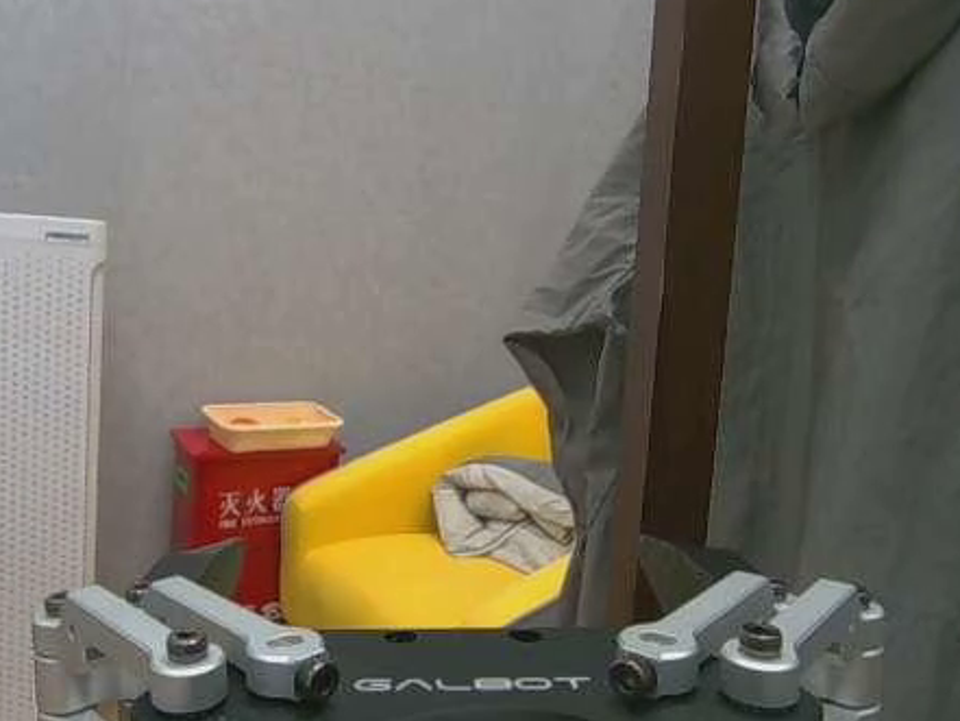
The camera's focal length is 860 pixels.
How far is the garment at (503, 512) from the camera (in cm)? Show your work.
Real span ≈ 23.7 cm
Endpoints: (503, 458), (503, 563)
Apparent span = 563 − 458 = 105 px
Depth = focal length × real span ÷ apparent span = 860 × 23.7 ÷ 105 = 194.1 cm
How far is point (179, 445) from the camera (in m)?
1.906
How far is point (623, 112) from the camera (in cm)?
239.0
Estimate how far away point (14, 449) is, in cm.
151.9
